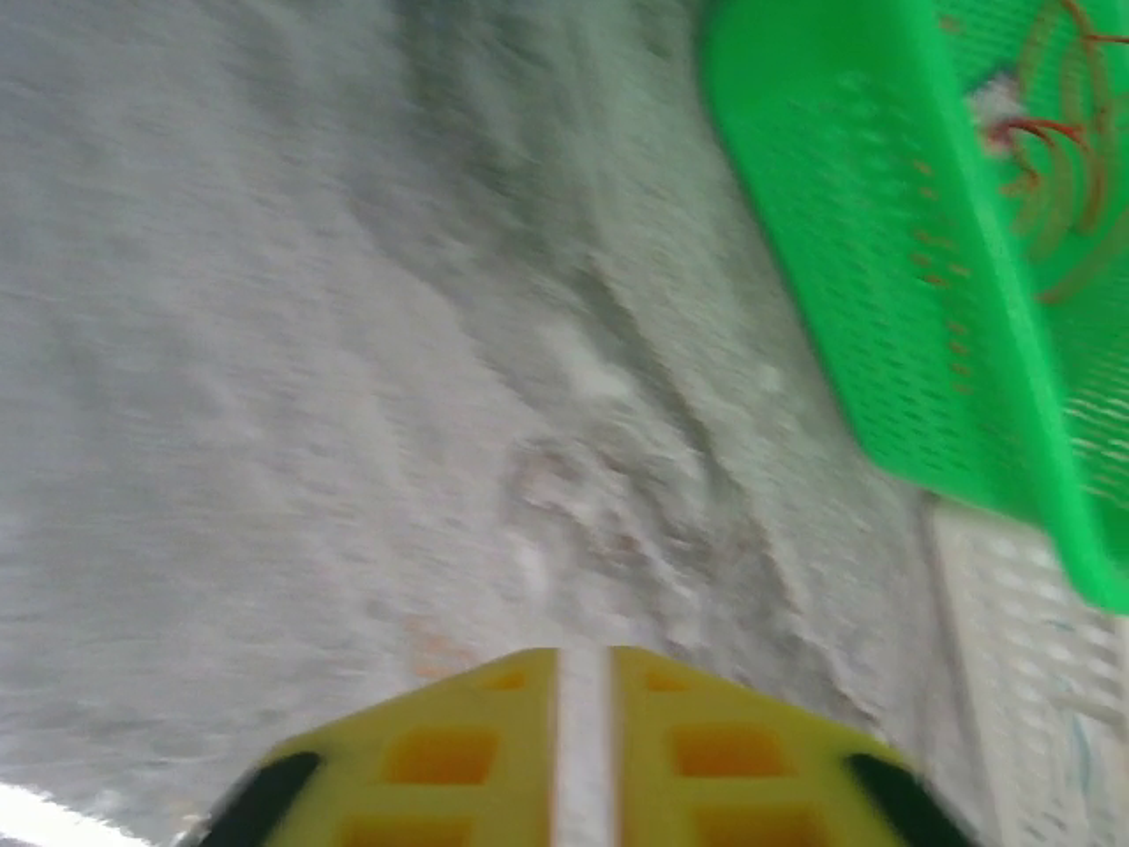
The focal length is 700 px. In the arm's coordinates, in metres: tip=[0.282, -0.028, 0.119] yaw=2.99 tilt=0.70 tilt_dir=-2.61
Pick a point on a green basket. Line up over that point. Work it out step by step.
Green basket: pixel (985, 392)
Spot straight below the gripper: (361, 548)
Error right in the image ≈ 0.149 m
Error up in the image ≈ 0.041 m
Image right, in the arm's axes = (cos(yaw), sin(yaw)) = (cos(2.99), sin(2.99)) = (-0.989, 0.151)
Image up, in the arm's axes = (-sin(yaw), cos(yaw)) = (-0.151, -0.989)
Move = error right × image right + error up × image up = 0.149 × (-0.989, 0.151) + 0.041 × (-0.151, -0.989) = (-0.154, -0.018) m
New position = tip + move = (0.282, -0.028) + (-0.154, -0.018) = (0.128, -0.046) m
Length of the move = √((-0.154)² + (-0.018)²) = 0.155 m
Already lined up (within 0.02 m)? 0.155 ≥ 0.02, so no
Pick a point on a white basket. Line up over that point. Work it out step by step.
White basket: pixel (1045, 657)
Spot straight below the gripper: (361, 548)
Error right in the image ≈ 0.267 m
Error up in the image ≈ -0.067 m
Image right, in the arm's axes = (cos(yaw), sin(yaw)) = (cos(2.99), sin(2.99)) = (-0.989, 0.151)
Image up, in the arm's axes = (-sin(yaw), cos(yaw)) = (-0.151, -0.989)
Move = error right × image right + error up × image up = 0.267 × (-0.989, 0.151) + (-0.067) × (-0.151, -0.989) = (-0.254, 0.107) m
New position = tip + move = (0.282, -0.028) + (-0.254, 0.107) = (0.028, 0.079) m
Length of the move = √((-0.254)² + 0.107²) = 0.276 m
Already lined up (within 0.02 m)? 0.276 ≥ 0.02, so no
